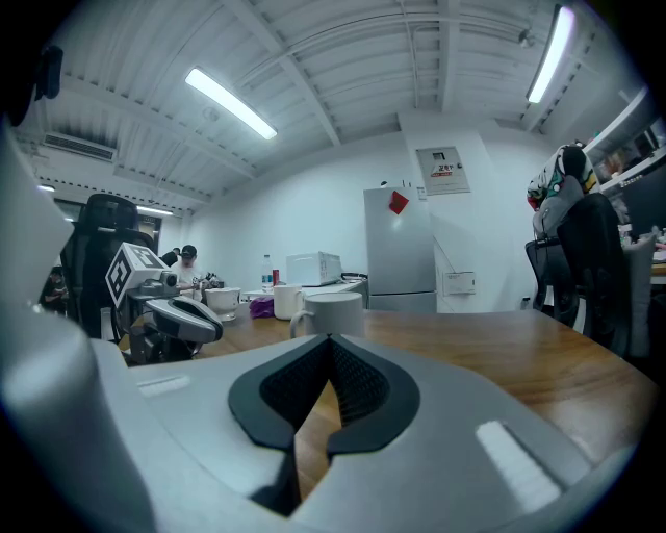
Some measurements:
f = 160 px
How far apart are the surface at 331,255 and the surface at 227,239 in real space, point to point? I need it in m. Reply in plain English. The distance from the surface at 331,255 to the surface at 227,239 is 2.701 metres.
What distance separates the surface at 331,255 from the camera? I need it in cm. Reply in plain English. Seen from the camera, the surface at 331,255 lies at a depth of 135.6 centimetres.
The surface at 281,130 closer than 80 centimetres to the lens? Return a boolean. false
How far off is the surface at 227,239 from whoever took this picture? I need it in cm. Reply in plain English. The surface at 227,239 appears at a camera distance of 289.4 centimetres.
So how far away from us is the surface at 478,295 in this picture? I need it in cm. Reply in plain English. The camera sees the surface at 478,295 at a depth of 114.6 centimetres.
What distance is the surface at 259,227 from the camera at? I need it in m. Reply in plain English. The z-distance from the camera to the surface at 259,227 is 2.522 metres.
